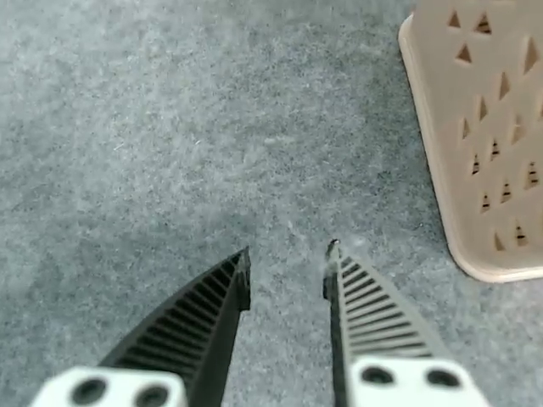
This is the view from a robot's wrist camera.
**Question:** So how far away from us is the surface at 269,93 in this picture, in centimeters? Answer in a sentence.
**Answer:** From the viewpoint of this photo, the surface at 269,93 is 20.3 cm away.

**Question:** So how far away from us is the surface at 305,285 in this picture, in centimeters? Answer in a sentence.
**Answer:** From the viewpoint of this photo, the surface at 305,285 is 17.7 cm away.

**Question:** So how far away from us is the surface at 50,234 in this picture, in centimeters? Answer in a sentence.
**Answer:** From the viewpoint of this photo, the surface at 50,234 is 19.2 cm away.

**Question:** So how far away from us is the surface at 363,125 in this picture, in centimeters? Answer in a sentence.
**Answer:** From the viewpoint of this photo, the surface at 363,125 is 19.5 cm away.

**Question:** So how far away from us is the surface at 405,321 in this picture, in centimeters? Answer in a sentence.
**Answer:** From the viewpoint of this photo, the surface at 405,321 is 8.7 cm away.

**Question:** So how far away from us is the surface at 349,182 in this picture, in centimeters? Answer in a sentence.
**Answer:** From the viewpoint of this photo, the surface at 349,182 is 18.8 cm away.

